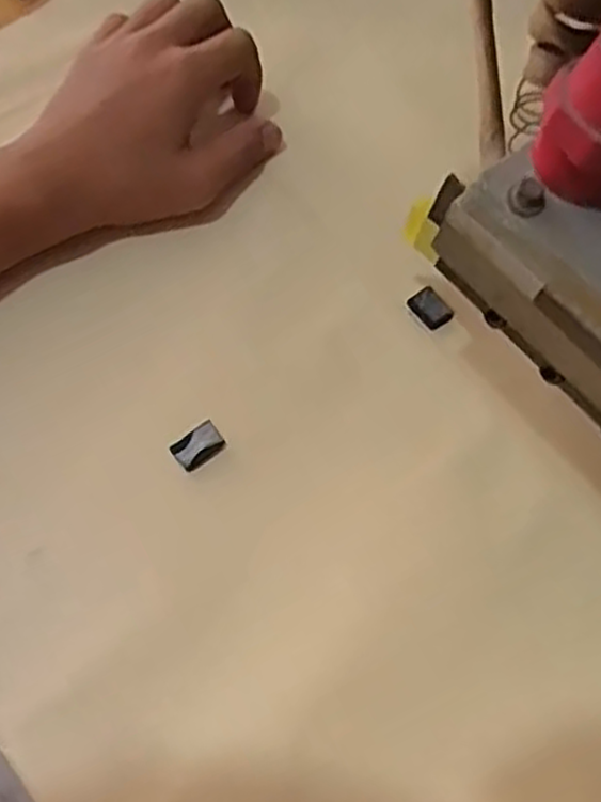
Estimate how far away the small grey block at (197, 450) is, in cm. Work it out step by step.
Edge pixels: (176, 463), (219, 431)
Physical size ~ 2.3 cm
Size in pixels = sqrt((219 - 176)**2 + (463 - 431)**2) = 54 px
Focal length ~ 800 px
Depth = focal length * physical size / size in pixels = 800 * 2.3 / 54 = 34.1 cm
